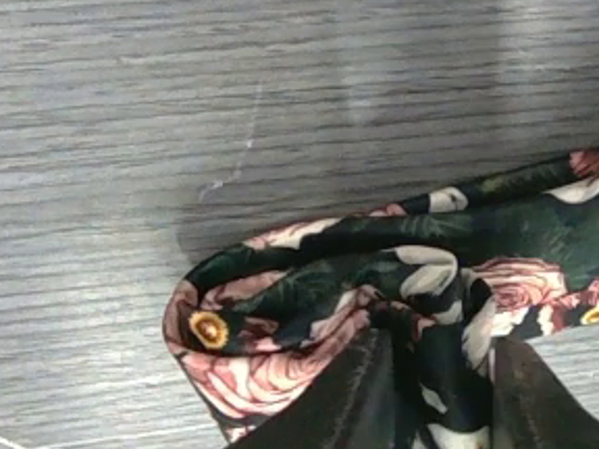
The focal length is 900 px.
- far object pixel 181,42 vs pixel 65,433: Pixel 65,433.
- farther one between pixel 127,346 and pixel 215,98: Pixel 127,346.
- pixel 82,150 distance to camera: 14.1 cm.
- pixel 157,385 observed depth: 17.8 cm.
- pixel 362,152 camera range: 14.3 cm.
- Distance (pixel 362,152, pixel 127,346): 5.9 cm.
